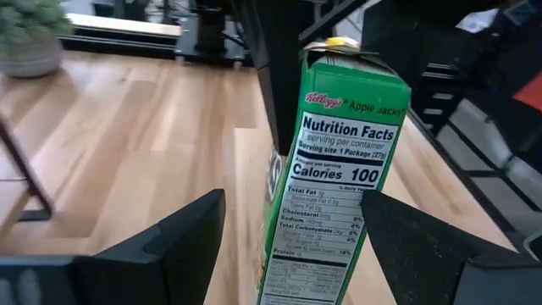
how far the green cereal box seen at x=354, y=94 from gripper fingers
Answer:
1.8 in
